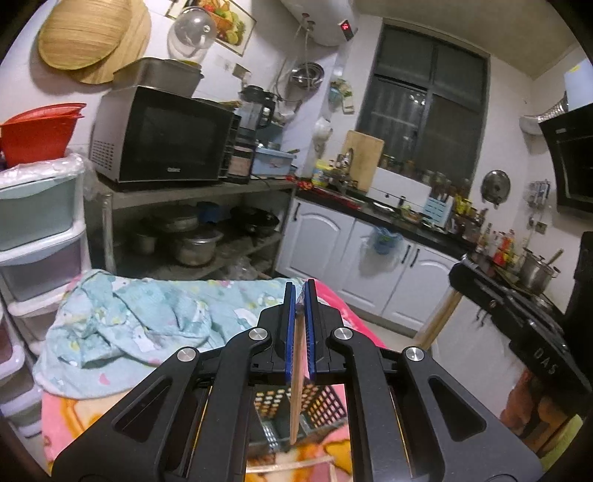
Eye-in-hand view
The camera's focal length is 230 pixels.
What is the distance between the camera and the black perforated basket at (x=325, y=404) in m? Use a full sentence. Looking through the camera, the black perforated basket at (x=325, y=404) is about 0.273 m away.
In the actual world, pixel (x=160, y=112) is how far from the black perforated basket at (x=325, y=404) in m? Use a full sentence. The real-world distance between pixel (x=160, y=112) and the black perforated basket at (x=325, y=404) is approximately 0.737 m.
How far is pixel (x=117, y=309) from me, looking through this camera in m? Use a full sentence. The distance between the camera and pixel (x=117, y=309) comes out to 0.347 m.
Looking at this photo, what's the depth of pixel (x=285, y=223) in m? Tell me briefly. Pixel (x=285, y=223) lies at roughly 1.536 m from the camera.
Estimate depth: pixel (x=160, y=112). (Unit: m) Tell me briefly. The camera sees pixel (x=160, y=112) at a depth of 0.468 m.
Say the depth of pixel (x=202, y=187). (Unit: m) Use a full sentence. Relative to the camera, pixel (x=202, y=187) sits at a depth of 0.735 m.
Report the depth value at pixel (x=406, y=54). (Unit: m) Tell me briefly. The distance between the lens and pixel (x=406, y=54) is 1.496 m.
